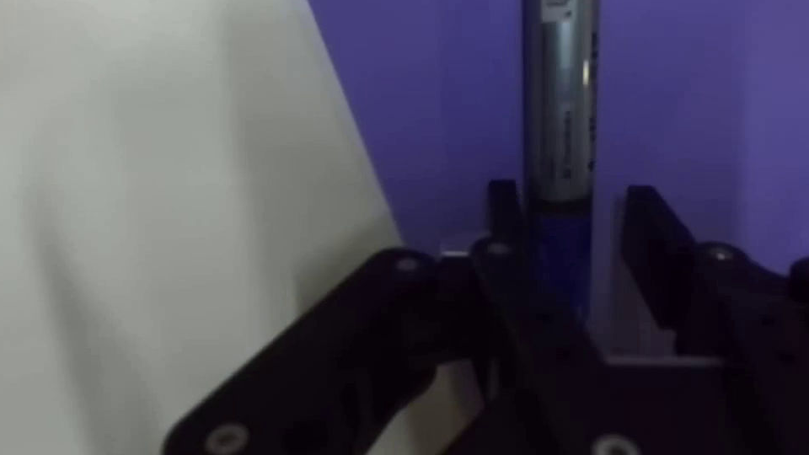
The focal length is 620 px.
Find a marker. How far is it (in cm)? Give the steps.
Pixel: (568, 112)
Edges: (525, 81), (596, 83)
Span in the image = √((596 - 525)² + (83 - 81)²) = 71 px
Physical span ≈ 1.9 cm
Distance from the camera = focal length × physical span / span in the image = 620 × 1.9 / 71 = 16.6 cm
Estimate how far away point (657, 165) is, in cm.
18.6
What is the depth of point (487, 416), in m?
0.086
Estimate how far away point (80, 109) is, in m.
0.142
